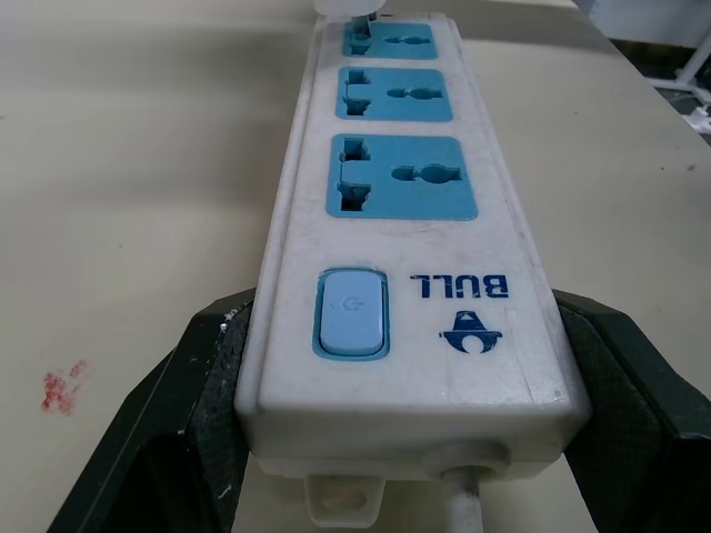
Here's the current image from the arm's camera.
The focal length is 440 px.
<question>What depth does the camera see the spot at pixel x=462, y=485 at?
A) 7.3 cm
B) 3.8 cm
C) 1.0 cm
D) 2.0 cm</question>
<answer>A)</answer>
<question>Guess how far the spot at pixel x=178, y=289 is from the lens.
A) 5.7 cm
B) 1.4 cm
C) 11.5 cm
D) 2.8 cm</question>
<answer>C)</answer>
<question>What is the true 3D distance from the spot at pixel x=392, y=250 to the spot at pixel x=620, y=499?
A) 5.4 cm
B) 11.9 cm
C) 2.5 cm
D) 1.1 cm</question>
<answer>A)</answer>
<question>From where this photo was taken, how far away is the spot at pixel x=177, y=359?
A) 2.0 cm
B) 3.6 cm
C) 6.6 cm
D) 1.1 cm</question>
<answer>C)</answer>
